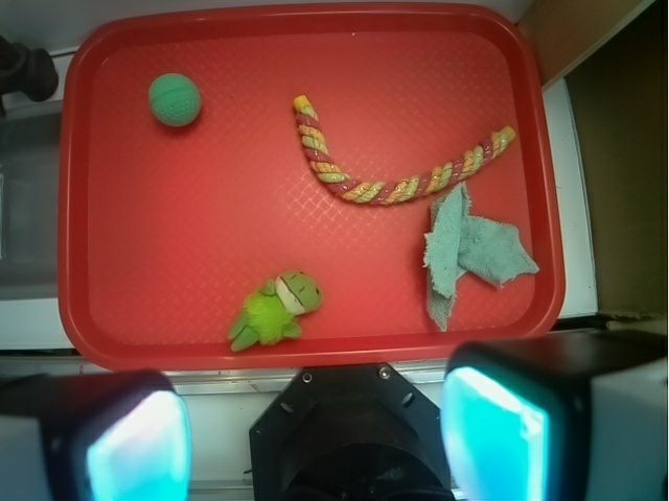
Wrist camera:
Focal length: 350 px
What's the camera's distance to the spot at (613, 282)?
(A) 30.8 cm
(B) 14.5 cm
A
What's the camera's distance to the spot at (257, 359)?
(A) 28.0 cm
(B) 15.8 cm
A
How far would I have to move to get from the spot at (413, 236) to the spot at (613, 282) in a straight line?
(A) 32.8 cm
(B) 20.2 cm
B
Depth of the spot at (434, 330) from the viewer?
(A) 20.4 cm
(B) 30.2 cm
B
